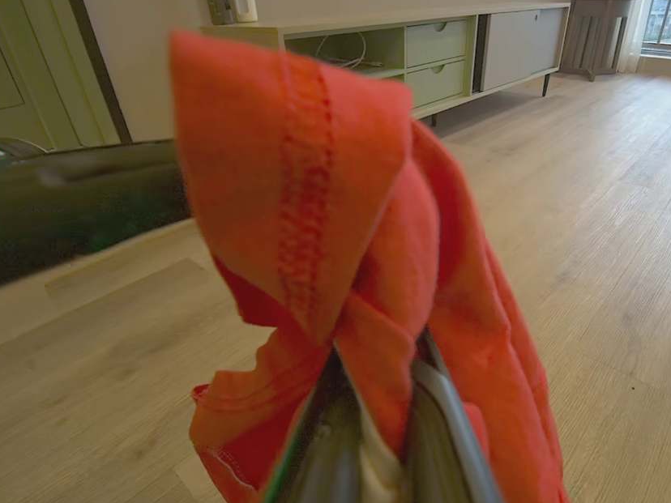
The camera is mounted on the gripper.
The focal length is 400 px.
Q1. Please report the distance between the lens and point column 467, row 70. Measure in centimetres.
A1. About 170.3 cm

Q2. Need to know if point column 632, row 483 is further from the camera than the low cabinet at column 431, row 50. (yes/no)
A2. No

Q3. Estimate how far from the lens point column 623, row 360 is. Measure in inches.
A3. About 26.6 in

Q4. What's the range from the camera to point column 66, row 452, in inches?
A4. About 26.9 in

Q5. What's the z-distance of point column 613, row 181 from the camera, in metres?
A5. About 1.290 m

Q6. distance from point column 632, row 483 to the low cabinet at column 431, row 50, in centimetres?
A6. About 149.7 cm

